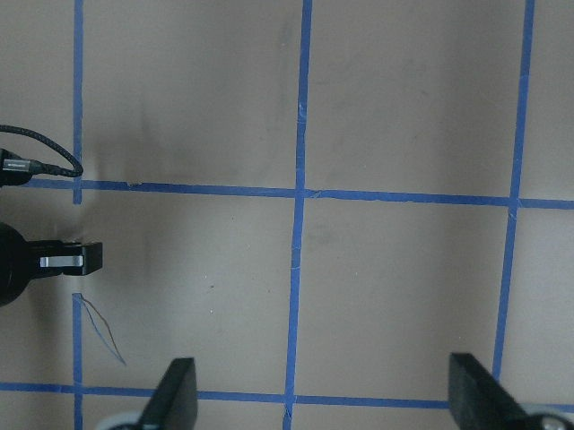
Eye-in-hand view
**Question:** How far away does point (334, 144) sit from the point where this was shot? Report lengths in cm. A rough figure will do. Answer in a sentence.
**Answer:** Point (334, 144) sits 46 cm from the camera.

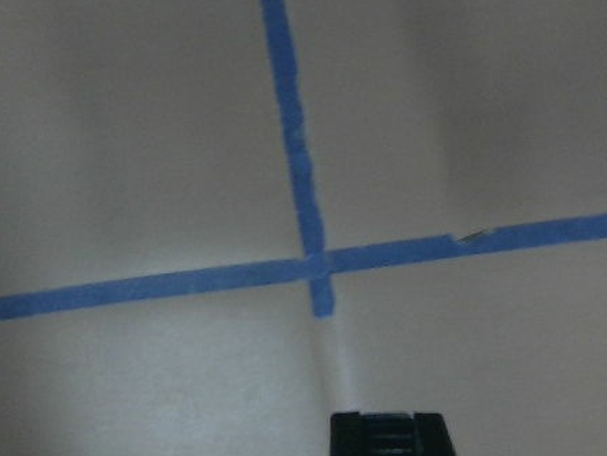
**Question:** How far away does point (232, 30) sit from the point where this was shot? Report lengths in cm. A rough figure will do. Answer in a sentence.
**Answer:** Point (232, 30) sits 24 cm from the camera.

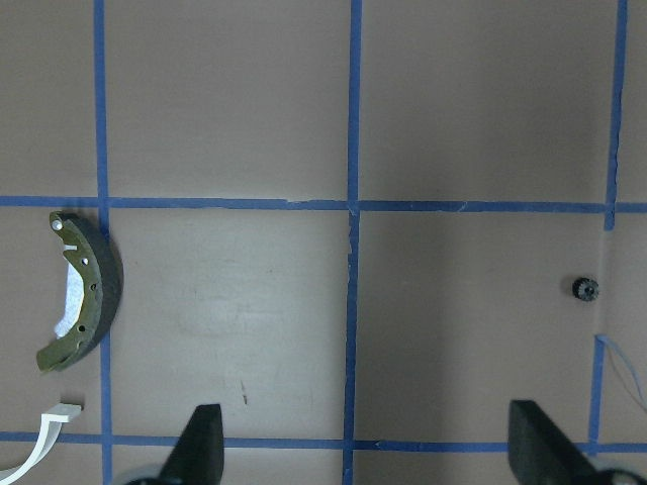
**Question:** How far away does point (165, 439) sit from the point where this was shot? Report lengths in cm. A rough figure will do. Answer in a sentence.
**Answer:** Point (165, 439) sits 47 cm from the camera.

